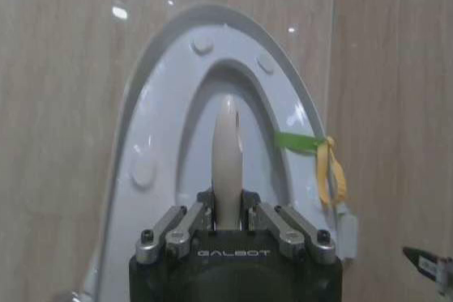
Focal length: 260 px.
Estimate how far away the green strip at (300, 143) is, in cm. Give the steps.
Actual size ≈ 7.7 cm
Endpoints: (275, 139), (317, 146)
Size in the image = √((317 - 275)² + (146 - 139)²) = 43 px
Depth = focal length · actual size / size in the image = 260 · 7.7 / 43 = 46.6 cm
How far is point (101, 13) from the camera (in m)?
0.694
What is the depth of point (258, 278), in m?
0.105
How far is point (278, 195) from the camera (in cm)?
49.2
